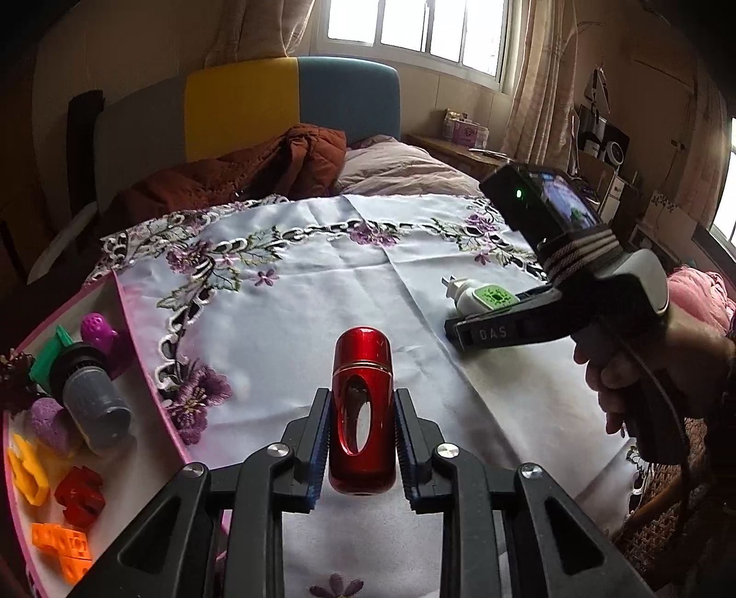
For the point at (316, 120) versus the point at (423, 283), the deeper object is the point at (316, 120).
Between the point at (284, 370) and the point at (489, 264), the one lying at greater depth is the point at (489, 264).
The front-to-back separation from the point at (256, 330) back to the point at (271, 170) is 35.7 cm.
